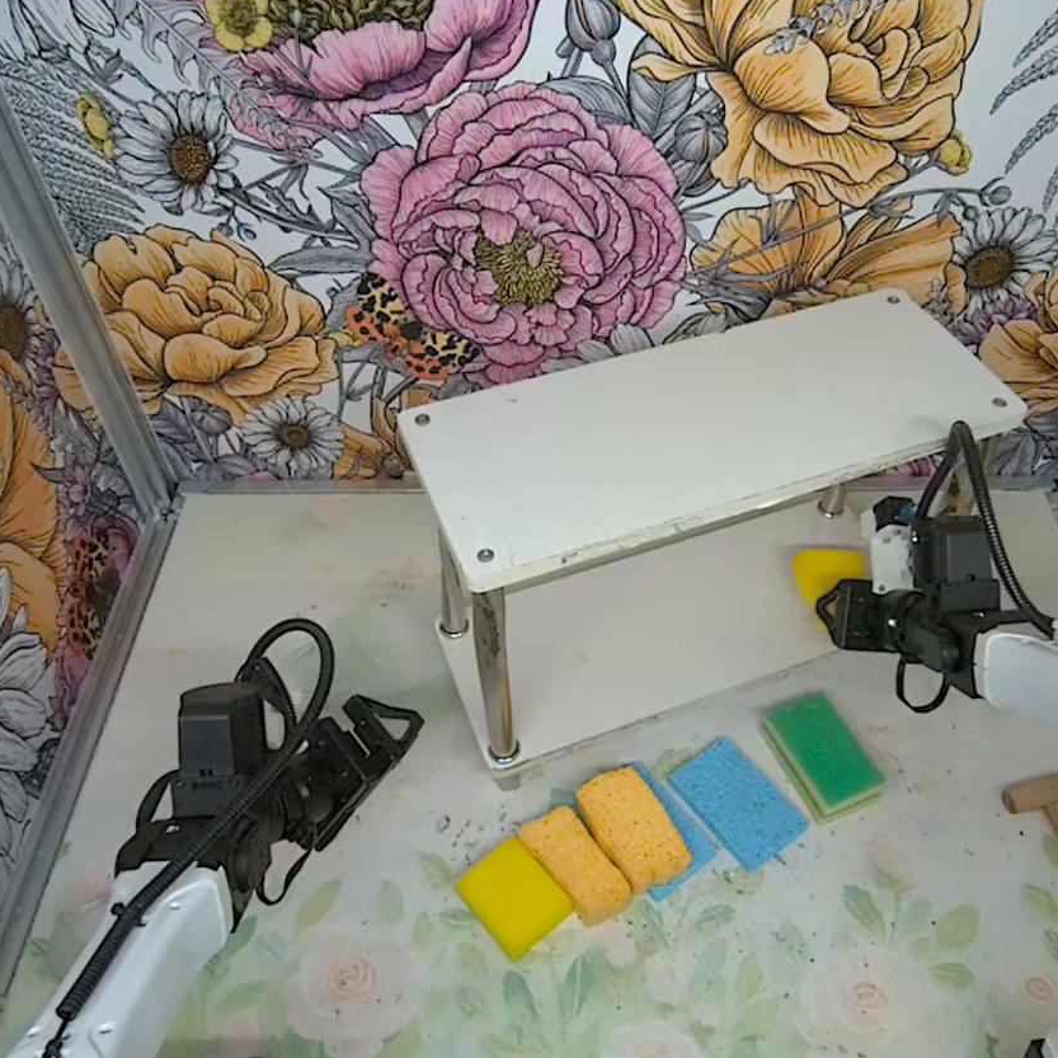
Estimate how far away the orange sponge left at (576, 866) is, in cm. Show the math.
Endpoints: (540, 815), (613, 917)
True size ≈ 11.5 cm
Size in pixels = √((613 - 540)² + (917 - 815)²) = 125 px
Focal length ≈ 960 px
Distance = focal length · true size / size in pixels = 960 · 11.5 / 125 = 88.3 cm
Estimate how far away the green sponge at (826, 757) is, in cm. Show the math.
Endpoints: (793, 702), (859, 812)
True size ≈ 12.4 cm
Size in pixels = √((859 - 793)² + (812 - 702)²) = 128 px
Distance = focal length · true size / size in pixels = 960 · 12.4 / 128 = 93.0 cm
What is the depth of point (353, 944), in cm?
86.9
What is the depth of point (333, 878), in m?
0.910
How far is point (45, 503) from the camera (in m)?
1.036
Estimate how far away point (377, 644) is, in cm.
109.3
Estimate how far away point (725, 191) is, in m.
0.993
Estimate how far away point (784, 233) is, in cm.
102.4
